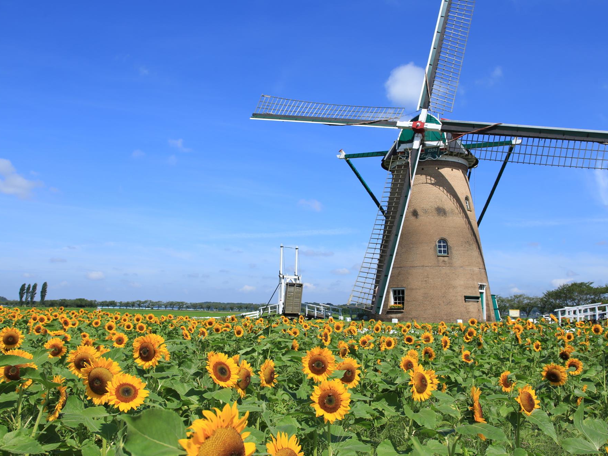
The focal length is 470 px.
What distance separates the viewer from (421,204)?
21942 millimetres

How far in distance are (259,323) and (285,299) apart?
1735 centimetres

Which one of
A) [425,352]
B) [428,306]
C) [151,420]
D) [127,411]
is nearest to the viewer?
[151,420]

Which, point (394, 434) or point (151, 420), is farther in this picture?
point (394, 434)

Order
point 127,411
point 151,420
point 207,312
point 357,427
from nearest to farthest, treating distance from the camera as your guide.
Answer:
1. point 151,420
2. point 127,411
3. point 357,427
4. point 207,312

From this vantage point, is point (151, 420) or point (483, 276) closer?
point (151, 420)

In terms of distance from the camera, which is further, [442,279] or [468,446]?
[442,279]

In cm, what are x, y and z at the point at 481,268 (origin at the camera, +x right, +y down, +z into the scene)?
(836, 190, 2204)

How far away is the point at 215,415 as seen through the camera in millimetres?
1656

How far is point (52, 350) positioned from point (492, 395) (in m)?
3.63

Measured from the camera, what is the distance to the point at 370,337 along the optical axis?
7.65 metres

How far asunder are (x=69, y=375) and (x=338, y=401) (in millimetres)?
2090

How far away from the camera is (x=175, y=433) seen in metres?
1.44

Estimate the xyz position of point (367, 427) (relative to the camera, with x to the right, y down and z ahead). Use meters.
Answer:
(0.53, 1.66, 3.92)

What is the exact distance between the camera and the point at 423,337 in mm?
8136

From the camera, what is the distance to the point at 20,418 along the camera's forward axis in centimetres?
425

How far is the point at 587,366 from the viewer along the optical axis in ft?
24.7

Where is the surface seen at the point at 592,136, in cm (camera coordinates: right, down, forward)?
(1323, -419, 2133)

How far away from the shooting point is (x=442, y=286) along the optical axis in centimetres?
2089

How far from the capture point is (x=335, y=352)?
6.14 meters

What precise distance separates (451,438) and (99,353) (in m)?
3.07

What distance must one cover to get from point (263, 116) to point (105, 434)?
2354cm

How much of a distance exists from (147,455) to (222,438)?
0.22m
